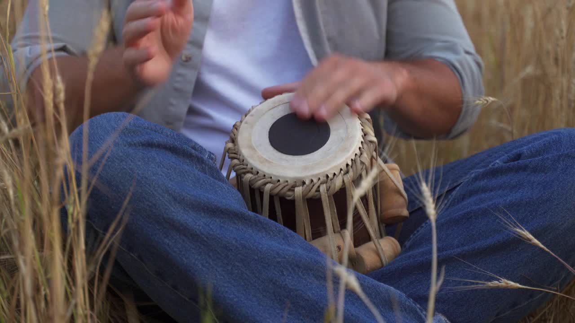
How far off is the tabla drum located at 318,179 from whoever took this picture in m?
Answer: 0.975 m
Let me know the depth of the drum head located at 297,142. In m, please.
Answer: 1.001 m
farther from camera: point 96,97 than point 175,259? True or false?
Answer: true
